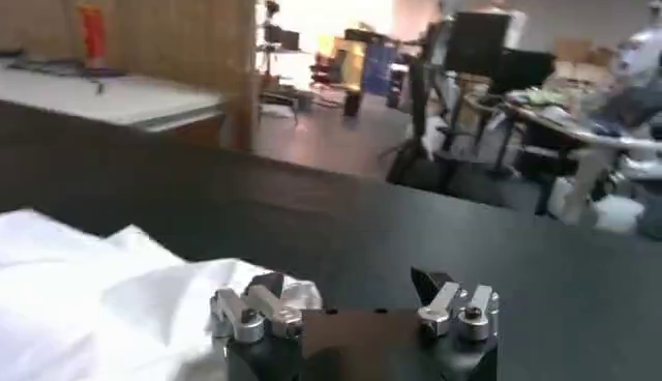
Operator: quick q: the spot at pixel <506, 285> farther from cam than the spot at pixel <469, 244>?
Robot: No.
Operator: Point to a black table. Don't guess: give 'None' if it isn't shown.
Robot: <434, 233>
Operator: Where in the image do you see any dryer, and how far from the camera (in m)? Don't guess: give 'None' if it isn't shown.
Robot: None
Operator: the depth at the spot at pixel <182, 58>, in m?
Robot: Around 1.34 meters.
